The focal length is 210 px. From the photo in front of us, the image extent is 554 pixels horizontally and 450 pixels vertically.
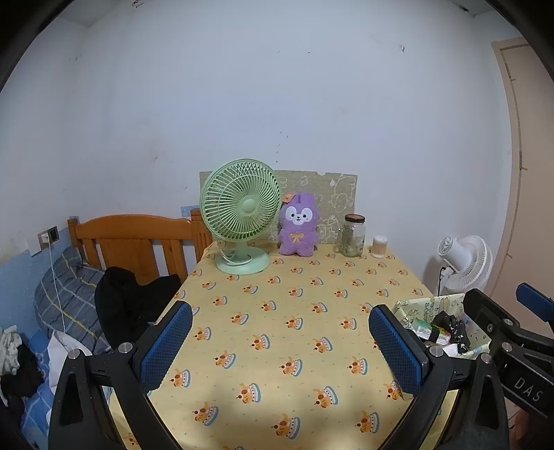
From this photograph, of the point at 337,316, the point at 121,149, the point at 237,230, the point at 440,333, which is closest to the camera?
the point at 440,333

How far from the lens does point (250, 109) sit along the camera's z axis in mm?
649

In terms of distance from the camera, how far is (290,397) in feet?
0.849

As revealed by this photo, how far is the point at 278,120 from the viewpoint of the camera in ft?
2.182

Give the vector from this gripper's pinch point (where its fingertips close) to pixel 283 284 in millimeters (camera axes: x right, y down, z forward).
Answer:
(12, 79, 431)

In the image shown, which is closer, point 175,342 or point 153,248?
point 175,342

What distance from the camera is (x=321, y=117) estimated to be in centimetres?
65.6

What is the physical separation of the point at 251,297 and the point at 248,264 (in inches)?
5.73

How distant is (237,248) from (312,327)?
1.147 ft

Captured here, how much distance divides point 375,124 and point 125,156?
1.033 metres

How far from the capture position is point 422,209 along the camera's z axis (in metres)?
0.760

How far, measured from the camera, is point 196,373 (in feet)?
0.942

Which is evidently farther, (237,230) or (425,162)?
(425,162)

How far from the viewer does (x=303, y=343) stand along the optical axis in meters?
0.366

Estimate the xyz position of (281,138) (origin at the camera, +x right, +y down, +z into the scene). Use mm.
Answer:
(7, -363, 690)

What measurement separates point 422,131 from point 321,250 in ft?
2.159

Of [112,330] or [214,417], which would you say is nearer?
[214,417]

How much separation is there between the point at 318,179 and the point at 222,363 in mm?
654

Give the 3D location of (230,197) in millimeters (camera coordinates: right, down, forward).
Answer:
(-113, -105, 484)

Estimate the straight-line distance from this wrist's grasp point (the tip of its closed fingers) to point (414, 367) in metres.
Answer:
0.090

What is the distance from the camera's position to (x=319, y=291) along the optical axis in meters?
0.533

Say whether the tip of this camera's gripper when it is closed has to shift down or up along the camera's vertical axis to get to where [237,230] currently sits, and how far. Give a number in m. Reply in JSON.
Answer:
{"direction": "up", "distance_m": 0.063}

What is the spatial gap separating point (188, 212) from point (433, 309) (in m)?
0.847

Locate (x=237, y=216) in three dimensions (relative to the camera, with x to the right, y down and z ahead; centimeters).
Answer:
(-10.0, -6.0, 50.0)

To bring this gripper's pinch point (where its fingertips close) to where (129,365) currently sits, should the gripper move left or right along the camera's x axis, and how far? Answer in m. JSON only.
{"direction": "left", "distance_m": 0.055}

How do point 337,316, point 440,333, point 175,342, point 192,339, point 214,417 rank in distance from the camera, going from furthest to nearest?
point 337,316 → point 192,339 → point 440,333 → point 214,417 → point 175,342

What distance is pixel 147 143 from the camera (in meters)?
0.683
